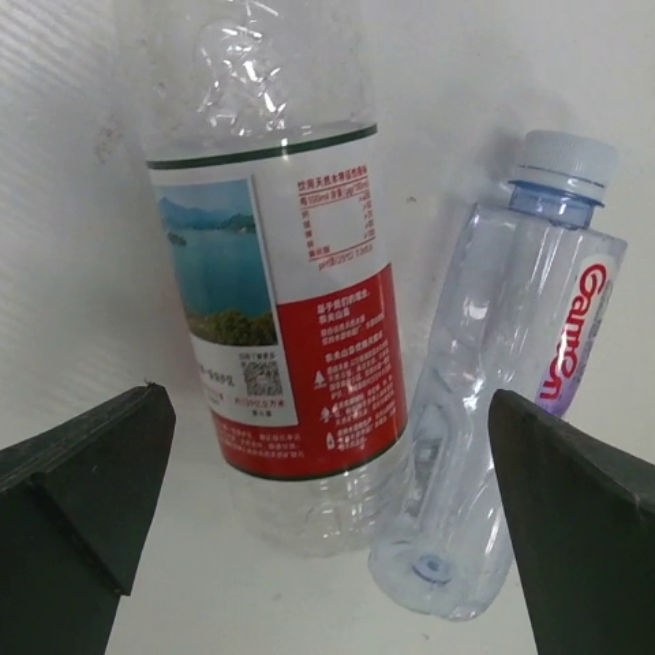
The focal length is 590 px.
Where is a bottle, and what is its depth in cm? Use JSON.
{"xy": [536, 262], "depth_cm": 18.8}
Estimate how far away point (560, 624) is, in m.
0.10
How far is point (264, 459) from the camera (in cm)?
16.8
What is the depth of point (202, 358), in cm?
16.7
